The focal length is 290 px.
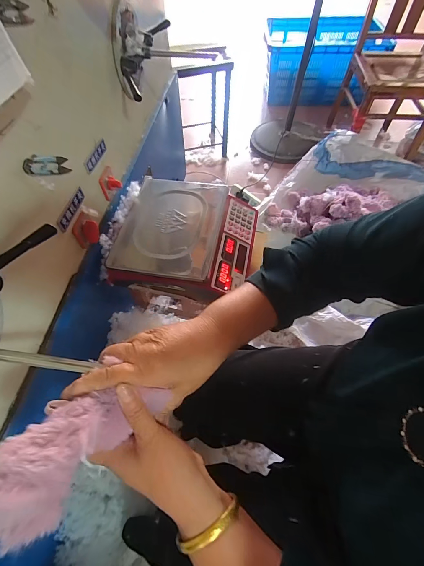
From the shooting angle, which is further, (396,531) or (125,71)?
(125,71)

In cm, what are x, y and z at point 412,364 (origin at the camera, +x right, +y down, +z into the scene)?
(14.5, 5.9, 20.8)

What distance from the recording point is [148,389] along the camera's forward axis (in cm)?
27.6

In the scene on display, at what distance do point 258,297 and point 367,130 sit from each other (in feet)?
6.826

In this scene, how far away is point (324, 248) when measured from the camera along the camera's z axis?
14.35 inches

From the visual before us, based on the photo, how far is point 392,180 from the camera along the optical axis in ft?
4.609

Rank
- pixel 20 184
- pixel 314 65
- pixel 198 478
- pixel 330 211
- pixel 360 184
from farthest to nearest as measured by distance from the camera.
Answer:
pixel 314 65, pixel 360 184, pixel 330 211, pixel 20 184, pixel 198 478

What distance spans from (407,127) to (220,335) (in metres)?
2.193

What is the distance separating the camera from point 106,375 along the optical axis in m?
0.264

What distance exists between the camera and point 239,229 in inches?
28.79

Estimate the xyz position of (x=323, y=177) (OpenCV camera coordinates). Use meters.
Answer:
(0.610, -0.578, 1.577)

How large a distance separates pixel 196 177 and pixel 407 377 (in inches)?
59.14

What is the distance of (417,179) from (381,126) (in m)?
0.708

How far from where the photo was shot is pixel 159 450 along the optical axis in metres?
0.254

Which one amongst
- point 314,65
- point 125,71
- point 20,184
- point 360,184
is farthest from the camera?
point 314,65

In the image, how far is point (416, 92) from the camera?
136.6 cm

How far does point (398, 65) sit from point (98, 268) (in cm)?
187.6

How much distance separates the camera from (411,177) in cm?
138.9

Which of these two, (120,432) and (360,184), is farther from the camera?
(360,184)

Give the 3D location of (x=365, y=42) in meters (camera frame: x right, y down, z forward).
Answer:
(0.864, -1.349, 1.615)

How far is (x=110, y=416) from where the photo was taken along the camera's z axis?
257mm

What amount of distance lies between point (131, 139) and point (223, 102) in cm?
95.2

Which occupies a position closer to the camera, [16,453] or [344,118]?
[16,453]
